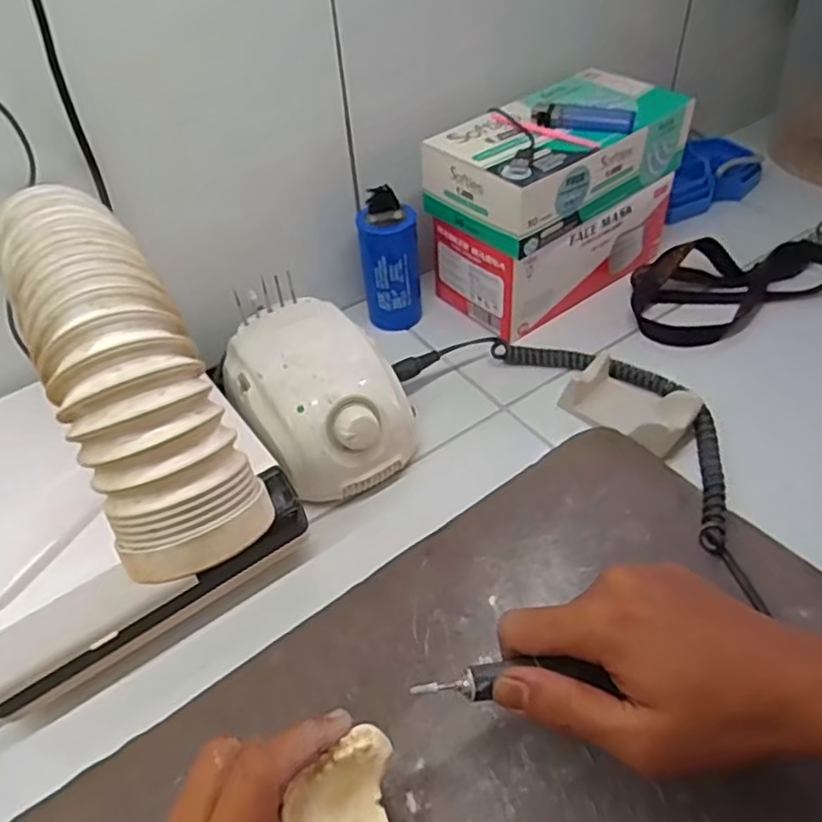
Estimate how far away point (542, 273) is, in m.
0.575
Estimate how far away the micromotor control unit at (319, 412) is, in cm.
48.6
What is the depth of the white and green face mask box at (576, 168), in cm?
56.3
